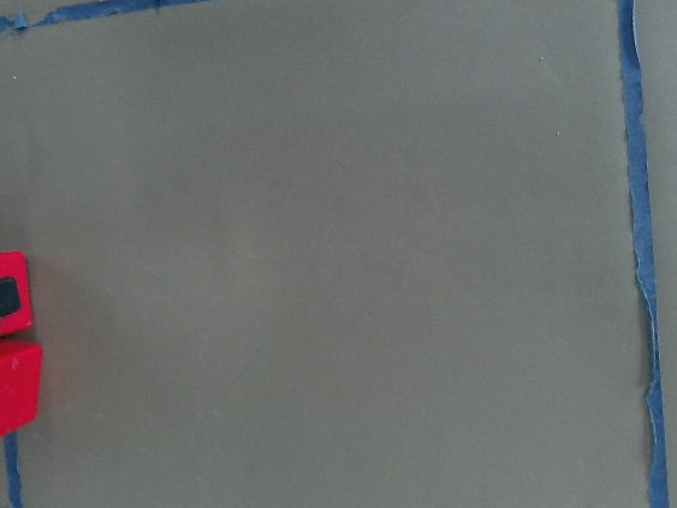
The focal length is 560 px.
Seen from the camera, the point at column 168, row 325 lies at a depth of 349 mm.
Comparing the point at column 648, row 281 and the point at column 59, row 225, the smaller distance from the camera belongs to the point at column 648, row 281.
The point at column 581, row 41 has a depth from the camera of 306 mm.
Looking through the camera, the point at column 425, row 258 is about 324 mm away.
